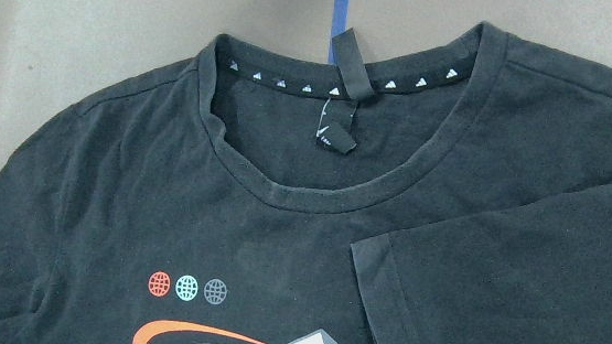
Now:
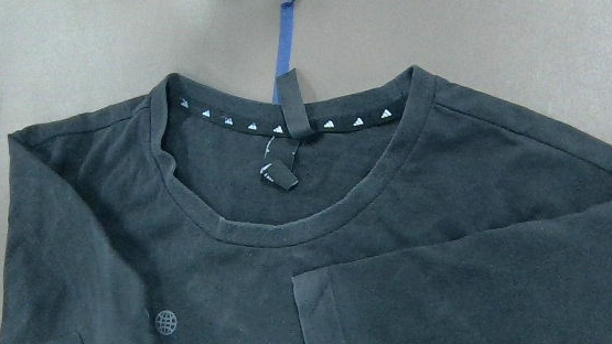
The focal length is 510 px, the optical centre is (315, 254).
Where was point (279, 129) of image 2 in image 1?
[335, 91]
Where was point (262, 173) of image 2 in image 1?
[319, 137]
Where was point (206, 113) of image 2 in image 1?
[257, 75]
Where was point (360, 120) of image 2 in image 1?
[423, 81]
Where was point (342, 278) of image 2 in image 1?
[404, 244]
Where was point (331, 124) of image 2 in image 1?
[392, 84]
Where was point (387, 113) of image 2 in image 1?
[453, 72]
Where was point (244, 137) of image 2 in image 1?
[298, 100]
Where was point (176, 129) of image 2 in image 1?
[226, 92]
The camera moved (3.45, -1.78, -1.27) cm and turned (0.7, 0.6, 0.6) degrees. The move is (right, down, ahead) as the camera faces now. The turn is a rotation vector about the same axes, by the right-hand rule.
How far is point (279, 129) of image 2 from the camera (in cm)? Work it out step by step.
Same point in image 1: (335, 91)
Lens distortion: small
Corrected for the turn = (335, 91) rotated by (-0.7, -0.6, -0.6) degrees = (328, 98)
Disparity in x = 328 - 279 = 49 px
Pixels from centre = 328 - 315 = 13 px
Depth = (focal length * move right - pixels from centre * move ahead) / disparity = (510 * 3.45 - 13 * (-1.27)) / 49 = (1759.5 - (-16.51)) / 49 = 1776.01 / 49 = 36.2 cm
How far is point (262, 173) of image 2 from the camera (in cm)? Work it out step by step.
Same point in image 1: (319, 137)
Lens distortion: small
Corrected for the turn = (319, 137) rotated by (-0.7, -0.6, -0.6) degrees = (312, 144)
Disparity in x = 312 - 262 = 50 px
Pixels from centre = 312 - 315 = -3 px
Depth = (focal length * move right - pixels from centre * move ahead) / disparity = (510 * 3.45 - (-3) * (-1.27)) / 50 = (1759.5 - 3.81) / 50 = 1755.69 / 50 = 35.1 cm
